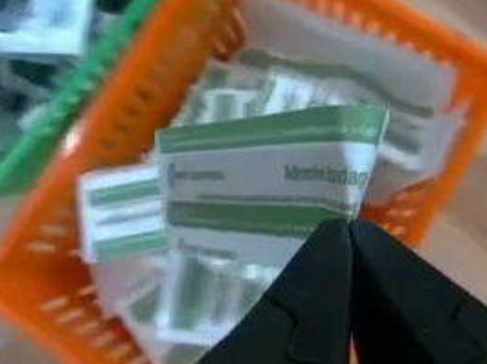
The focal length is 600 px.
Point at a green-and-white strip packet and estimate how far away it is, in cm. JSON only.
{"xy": [122, 204], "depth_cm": 19.5}
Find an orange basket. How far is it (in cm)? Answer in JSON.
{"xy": [35, 287], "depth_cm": 19.9}
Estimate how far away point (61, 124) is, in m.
0.205
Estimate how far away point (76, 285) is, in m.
0.212
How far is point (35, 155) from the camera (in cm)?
20.5
